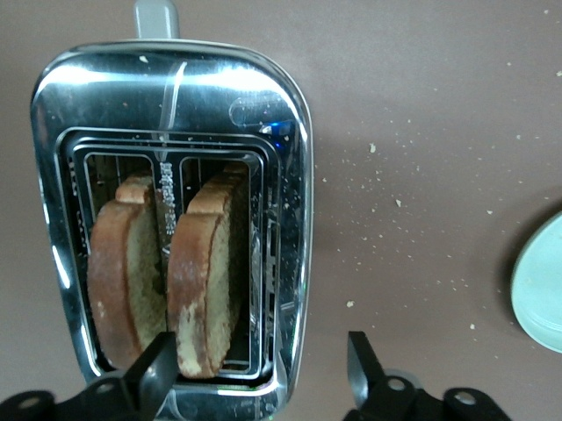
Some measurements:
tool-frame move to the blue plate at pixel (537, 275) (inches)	11.5 to the right, 1.0 down, 8.2 forward
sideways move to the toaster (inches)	1.7 to the left
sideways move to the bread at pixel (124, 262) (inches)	2.5 to the left
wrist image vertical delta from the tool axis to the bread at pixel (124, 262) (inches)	1.6 up
